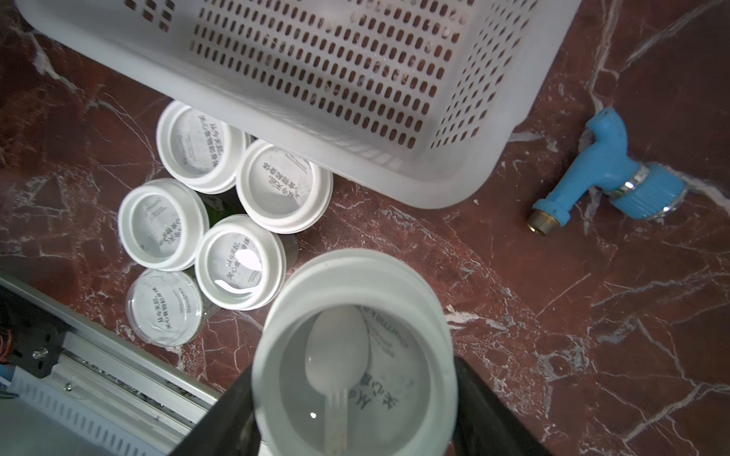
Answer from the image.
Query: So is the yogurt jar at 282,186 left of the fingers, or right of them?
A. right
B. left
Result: B.
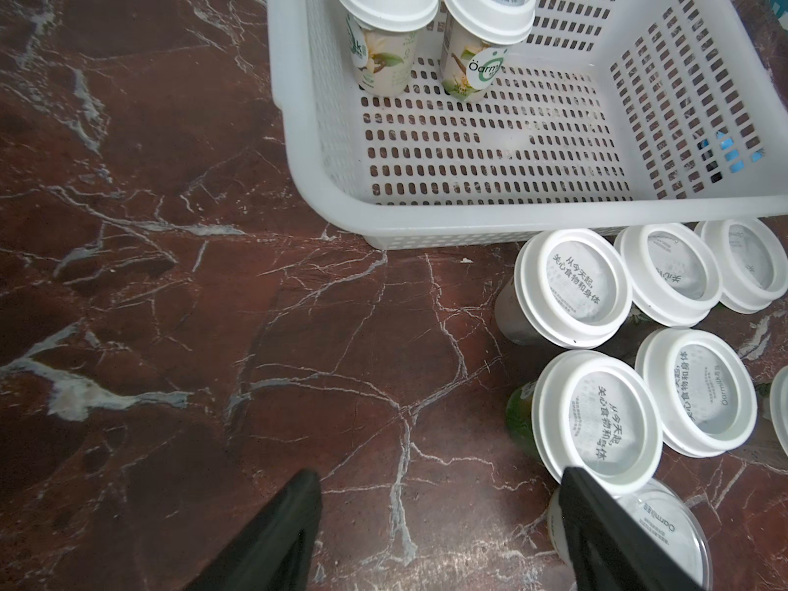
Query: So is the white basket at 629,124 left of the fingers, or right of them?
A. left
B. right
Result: B.
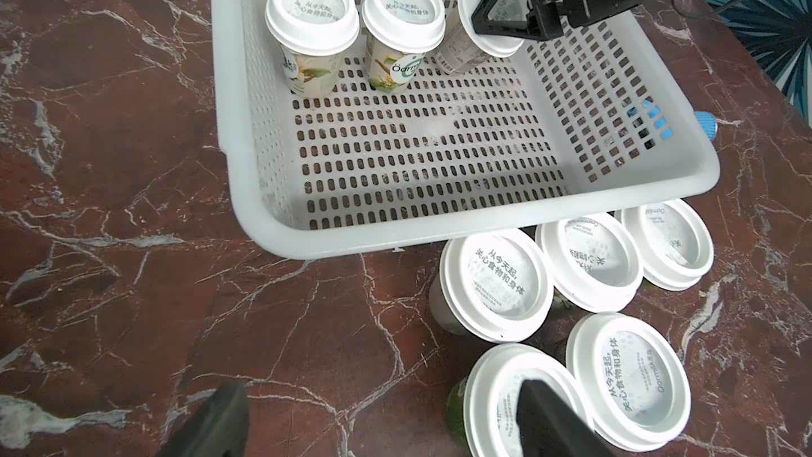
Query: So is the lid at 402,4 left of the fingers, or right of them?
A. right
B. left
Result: A.
